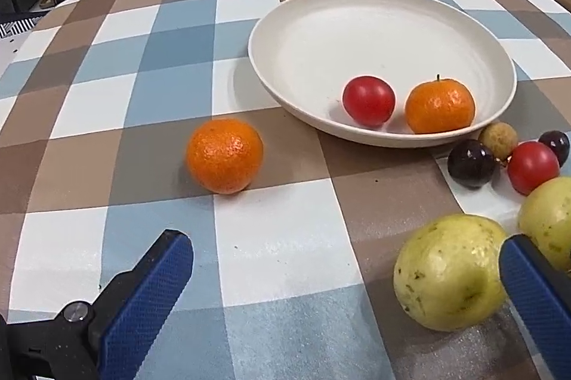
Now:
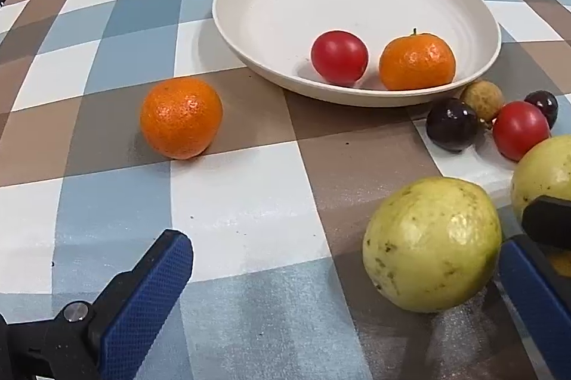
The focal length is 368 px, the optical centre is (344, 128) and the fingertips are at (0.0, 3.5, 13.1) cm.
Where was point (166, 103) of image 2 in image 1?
[213, 144]
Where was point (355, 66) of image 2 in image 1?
[383, 109]
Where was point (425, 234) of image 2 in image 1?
[449, 265]
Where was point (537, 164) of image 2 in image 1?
[539, 204]
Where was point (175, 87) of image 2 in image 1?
[220, 128]
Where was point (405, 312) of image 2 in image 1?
[430, 331]
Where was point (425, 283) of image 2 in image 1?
[447, 306]
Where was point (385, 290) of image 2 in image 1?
[412, 312]
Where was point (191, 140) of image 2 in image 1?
[237, 178]
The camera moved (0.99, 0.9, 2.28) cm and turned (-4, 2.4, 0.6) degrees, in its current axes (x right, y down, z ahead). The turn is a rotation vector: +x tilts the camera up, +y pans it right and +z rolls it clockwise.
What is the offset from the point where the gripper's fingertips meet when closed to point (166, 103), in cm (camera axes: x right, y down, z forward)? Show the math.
Same point in image 1: (213, 144)
Lens distortion: too large to triangulate
Depth ≈ 18.1 cm
Right of the camera ≈ -9.6 cm
Down from the camera ≈ -1.3 cm
From the fingertips = (right, down, depth) − fingertips = (-9.6, -1.3, 18.1) − (0.0, 3.5, 13.1) = (-9.6, -4.8, 5.0) cm
Would the fingertips close on that exact spot? no
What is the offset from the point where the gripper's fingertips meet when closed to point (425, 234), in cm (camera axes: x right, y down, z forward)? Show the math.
Same point in image 1: (449, 265)
Lens distortion: too large to triangulate
Depth ≈ 12.9 cm
Right of the camera ≈ 3.0 cm
Down from the camera ≈ 3.9 cm
From the fingertips = (right, down, depth) − fingertips = (3.0, 3.9, 12.9) − (0.0, 3.5, 13.1) = (3.0, 0.4, -0.2) cm
Would the fingertips close on that exact spot? maybe
